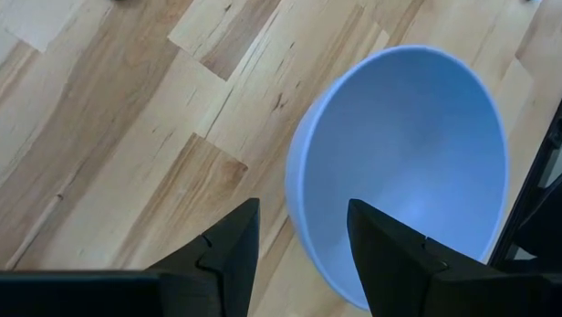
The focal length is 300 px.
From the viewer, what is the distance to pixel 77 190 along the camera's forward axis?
17.4cm

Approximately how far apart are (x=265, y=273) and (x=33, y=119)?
0.17 metres

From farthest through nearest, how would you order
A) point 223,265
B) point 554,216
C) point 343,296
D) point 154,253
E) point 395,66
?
point 554,216 > point 154,253 > point 395,66 > point 343,296 > point 223,265

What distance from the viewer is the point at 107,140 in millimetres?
177

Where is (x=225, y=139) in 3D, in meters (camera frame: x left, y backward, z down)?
(0.038, -0.203, -0.013)

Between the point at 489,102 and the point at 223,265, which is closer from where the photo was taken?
the point at 223,265

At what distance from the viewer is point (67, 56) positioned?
0.17m

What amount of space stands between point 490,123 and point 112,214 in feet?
0.80

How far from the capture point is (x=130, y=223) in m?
0.18

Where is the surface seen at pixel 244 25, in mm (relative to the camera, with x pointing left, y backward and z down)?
(24, -200, -90)

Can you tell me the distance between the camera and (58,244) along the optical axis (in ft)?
0.56

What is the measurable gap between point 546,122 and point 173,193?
0.39m

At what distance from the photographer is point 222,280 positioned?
2.44 inches

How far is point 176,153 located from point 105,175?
0.142 ft

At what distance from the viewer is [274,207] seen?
0.716 ft

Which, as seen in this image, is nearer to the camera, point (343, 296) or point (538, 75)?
point (343, 296)

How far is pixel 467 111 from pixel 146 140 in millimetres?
206

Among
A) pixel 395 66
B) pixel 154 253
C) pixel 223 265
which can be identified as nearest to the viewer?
pixel 223 265

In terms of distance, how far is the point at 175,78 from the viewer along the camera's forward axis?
188mm

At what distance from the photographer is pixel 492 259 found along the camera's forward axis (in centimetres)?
31.0

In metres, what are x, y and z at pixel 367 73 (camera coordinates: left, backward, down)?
(-0.049, -0.170, -0.049)

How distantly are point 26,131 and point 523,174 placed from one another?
43.3cm

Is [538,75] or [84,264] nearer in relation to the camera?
[84,264]
